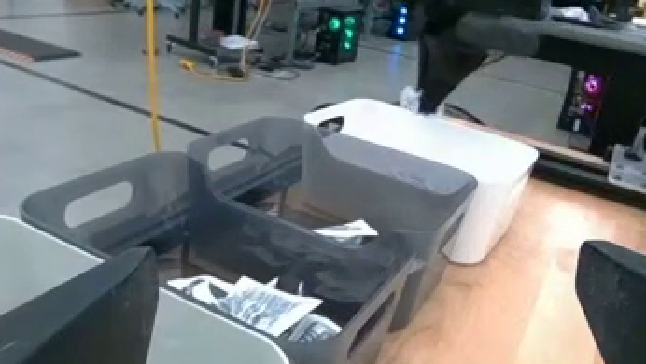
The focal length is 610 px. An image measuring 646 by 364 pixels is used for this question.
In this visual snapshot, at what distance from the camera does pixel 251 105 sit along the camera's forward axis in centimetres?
293.6

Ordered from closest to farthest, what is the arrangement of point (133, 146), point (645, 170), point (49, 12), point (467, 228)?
point (467, 228) < point (645, 170) < point (133, 146) < point (49, 12)

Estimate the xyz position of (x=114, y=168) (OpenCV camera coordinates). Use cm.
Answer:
(-13.2, -0.9, 38.0)

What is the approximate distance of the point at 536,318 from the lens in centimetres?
43.9

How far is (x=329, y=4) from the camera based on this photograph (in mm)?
3730

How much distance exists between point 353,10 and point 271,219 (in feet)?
11.790

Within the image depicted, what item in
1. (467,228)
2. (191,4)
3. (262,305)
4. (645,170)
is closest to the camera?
(262,305)

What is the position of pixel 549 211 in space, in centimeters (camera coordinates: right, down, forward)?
(23.5, 3.0, 63.5)

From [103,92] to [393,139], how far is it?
2.513 m

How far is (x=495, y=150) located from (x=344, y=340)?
33.1 cm

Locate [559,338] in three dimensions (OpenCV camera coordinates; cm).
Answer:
(16.0, 10.6, 41.8)

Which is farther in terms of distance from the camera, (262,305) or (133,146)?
(133,146)

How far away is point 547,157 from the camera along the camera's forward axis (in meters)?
0.773

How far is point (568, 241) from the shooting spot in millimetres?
571

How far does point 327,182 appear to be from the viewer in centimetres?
52.8

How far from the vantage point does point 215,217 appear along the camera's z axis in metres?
0.417

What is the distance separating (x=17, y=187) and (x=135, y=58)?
5.740 feet

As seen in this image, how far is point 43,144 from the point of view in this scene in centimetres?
219.5

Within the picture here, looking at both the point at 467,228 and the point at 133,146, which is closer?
the point at 467,228

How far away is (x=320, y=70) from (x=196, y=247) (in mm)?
3438

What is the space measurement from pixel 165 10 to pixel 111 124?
1.894 m

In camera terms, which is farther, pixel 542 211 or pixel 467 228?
pixel 542 211

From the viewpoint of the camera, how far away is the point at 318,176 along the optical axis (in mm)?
531
